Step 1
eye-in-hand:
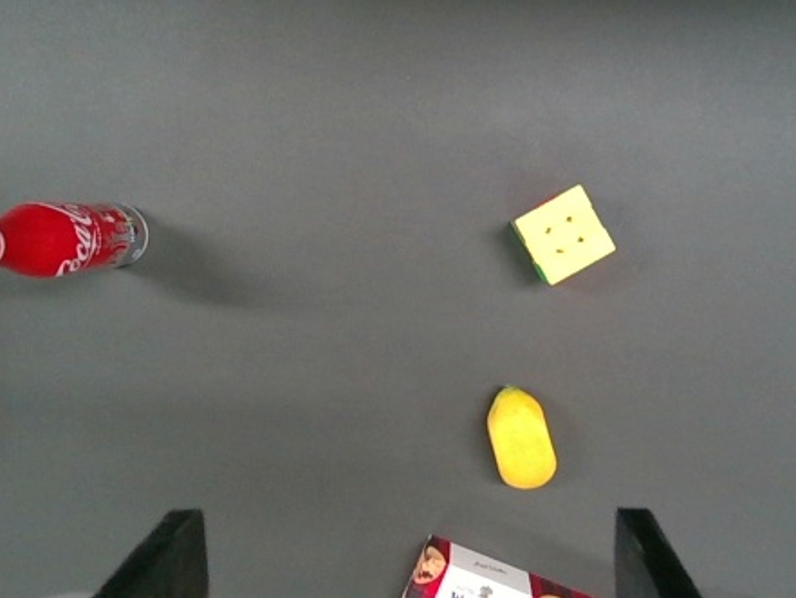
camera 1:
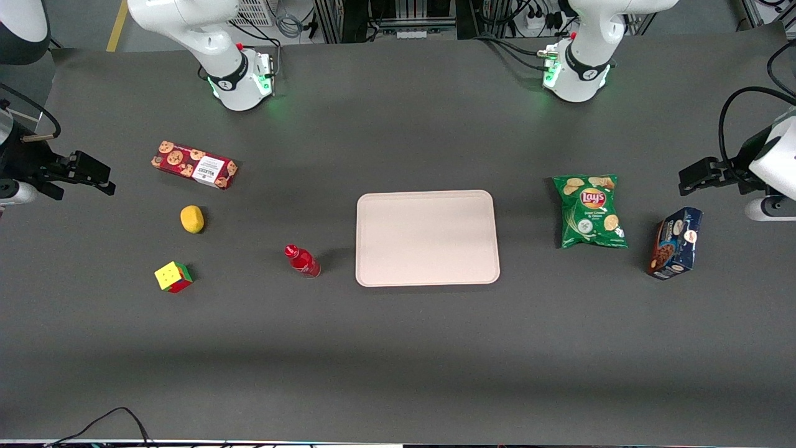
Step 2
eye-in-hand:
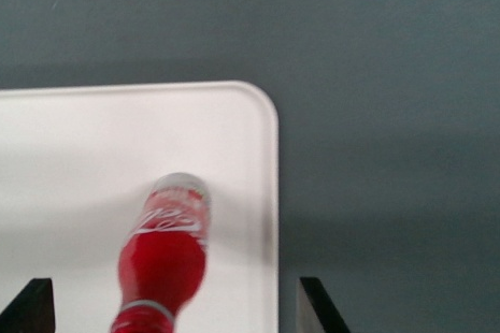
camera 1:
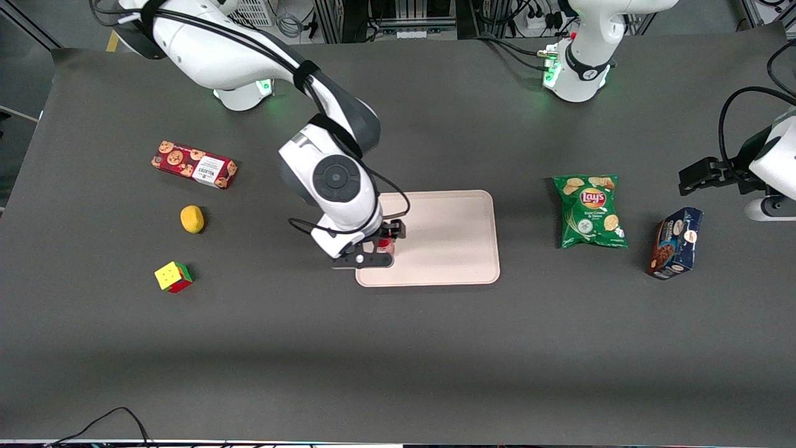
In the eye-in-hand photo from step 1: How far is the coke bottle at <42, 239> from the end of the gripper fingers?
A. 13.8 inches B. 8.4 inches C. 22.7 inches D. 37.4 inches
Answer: A
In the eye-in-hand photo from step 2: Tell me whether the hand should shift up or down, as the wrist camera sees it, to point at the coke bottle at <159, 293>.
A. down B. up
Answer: A
